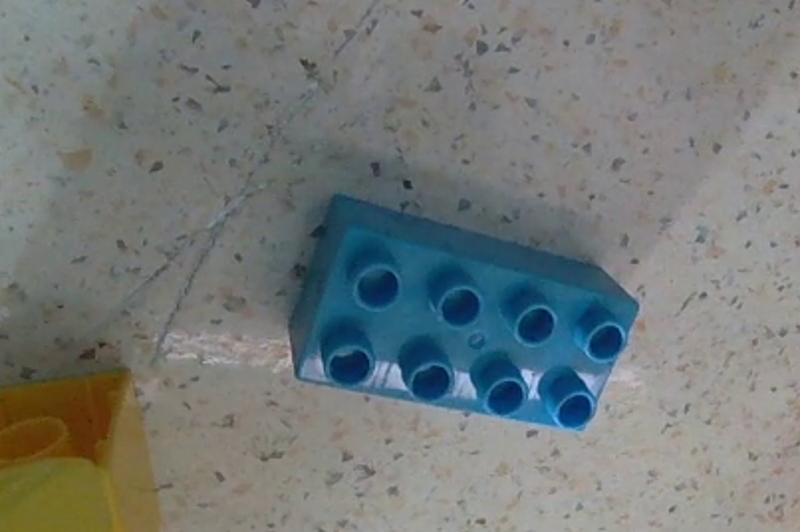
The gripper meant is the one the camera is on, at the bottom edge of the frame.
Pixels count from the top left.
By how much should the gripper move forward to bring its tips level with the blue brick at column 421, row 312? ~54 mm
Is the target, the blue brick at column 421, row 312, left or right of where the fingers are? left
